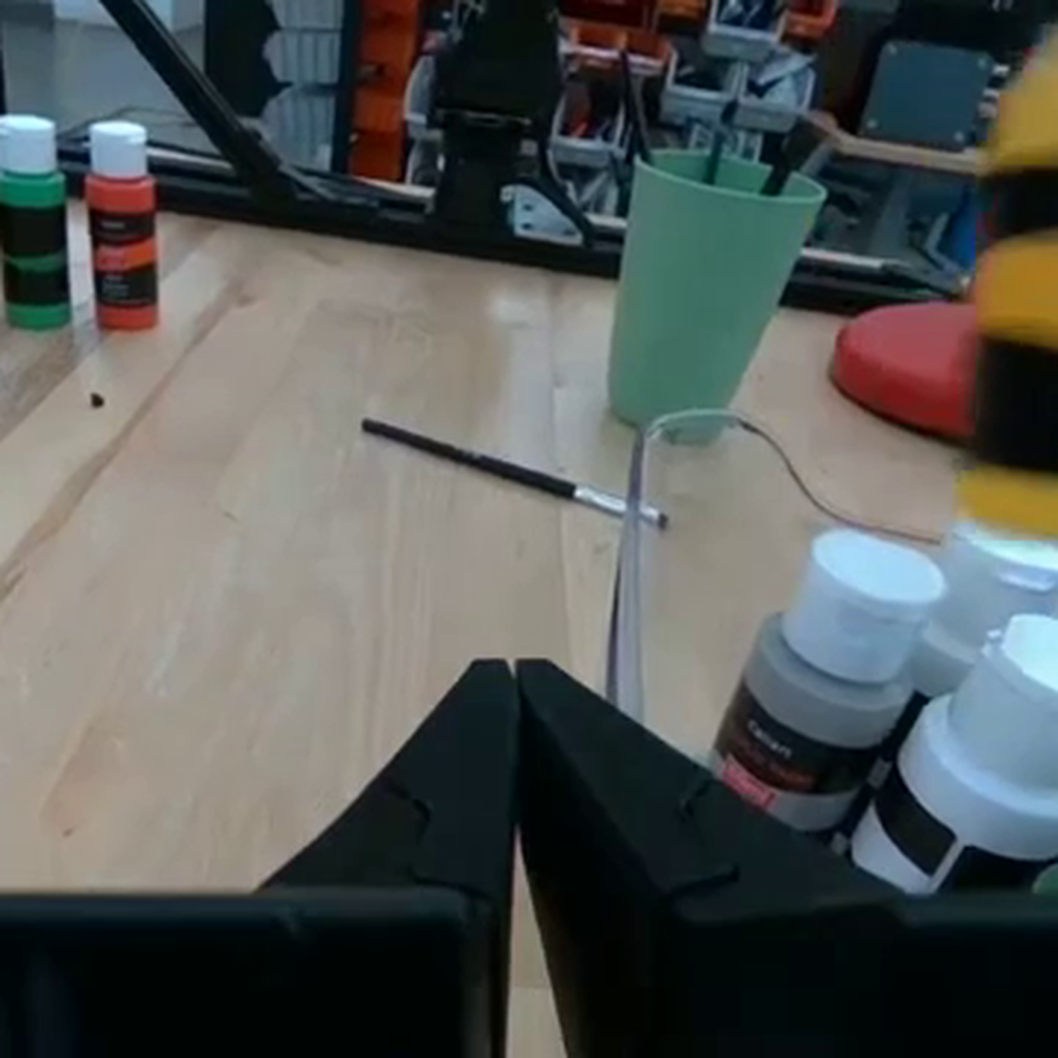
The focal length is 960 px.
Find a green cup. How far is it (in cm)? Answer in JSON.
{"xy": [715, 236], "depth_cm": 41.7}
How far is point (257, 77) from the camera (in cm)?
263.1
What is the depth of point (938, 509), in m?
0.453
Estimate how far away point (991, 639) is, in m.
0.189
